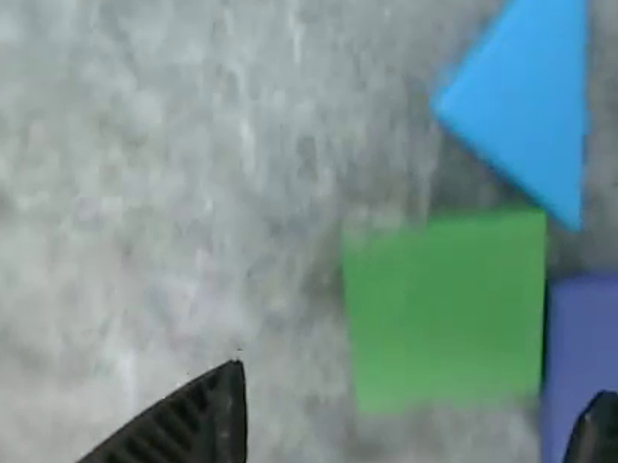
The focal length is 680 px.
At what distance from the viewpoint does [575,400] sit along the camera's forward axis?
0.458ft

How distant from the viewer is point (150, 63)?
4.76 inches

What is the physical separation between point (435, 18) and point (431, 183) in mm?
29

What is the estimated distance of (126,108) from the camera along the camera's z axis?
123 mm

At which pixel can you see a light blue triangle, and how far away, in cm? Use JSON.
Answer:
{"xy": [531, 93], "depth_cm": 11.9}

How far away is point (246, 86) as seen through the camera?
12.3cm

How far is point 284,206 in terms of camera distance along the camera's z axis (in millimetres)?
130

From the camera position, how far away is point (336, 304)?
0.14 m

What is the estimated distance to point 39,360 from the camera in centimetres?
13.8

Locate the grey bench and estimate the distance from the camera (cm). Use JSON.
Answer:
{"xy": [32, 146], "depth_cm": 12.4}

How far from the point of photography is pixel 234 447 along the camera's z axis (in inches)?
4.31

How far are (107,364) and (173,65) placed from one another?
62mm

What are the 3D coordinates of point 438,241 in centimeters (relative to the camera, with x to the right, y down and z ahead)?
(2.4, 0.2, 12.6)

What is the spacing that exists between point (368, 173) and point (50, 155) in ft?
0.19

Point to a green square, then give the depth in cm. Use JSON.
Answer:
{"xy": [449, 309], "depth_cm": 13.0}

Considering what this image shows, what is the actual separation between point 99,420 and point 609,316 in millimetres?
106

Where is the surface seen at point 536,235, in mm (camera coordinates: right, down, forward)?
(41, 1, 125)
